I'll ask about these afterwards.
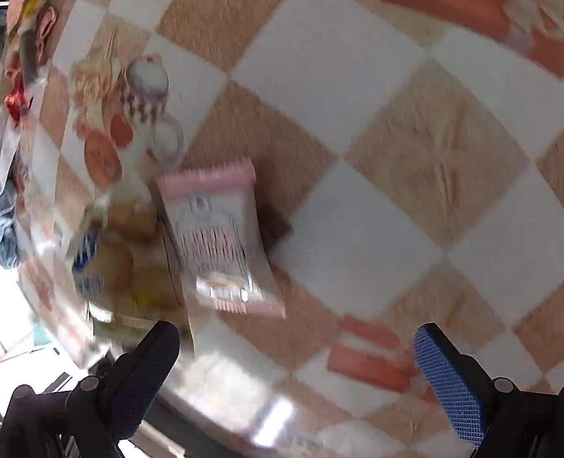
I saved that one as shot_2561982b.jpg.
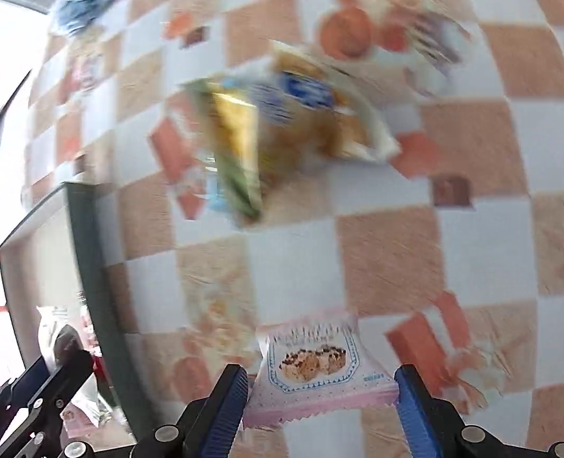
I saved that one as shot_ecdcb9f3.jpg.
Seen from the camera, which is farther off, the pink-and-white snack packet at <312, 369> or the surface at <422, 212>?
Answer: surface at <422, 212>
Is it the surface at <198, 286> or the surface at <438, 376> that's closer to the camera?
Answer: surface at <438, 376>
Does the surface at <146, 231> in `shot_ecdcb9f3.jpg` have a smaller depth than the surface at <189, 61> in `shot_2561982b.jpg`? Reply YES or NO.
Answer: NO
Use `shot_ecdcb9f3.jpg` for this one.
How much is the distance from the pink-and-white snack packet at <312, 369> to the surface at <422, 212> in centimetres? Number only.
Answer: 12.7
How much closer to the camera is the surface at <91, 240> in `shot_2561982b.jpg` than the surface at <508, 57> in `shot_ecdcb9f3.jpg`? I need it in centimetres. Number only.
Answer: 4.1
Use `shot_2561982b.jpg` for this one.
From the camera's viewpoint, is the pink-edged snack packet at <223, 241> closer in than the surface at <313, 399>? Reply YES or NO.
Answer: YES
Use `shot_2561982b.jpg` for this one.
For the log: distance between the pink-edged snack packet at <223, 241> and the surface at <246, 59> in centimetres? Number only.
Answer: 8.5
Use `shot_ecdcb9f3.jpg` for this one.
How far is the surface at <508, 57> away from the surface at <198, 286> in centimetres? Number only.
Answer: 29.6
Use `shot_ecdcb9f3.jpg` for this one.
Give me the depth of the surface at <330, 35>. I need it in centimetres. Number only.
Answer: 21.4
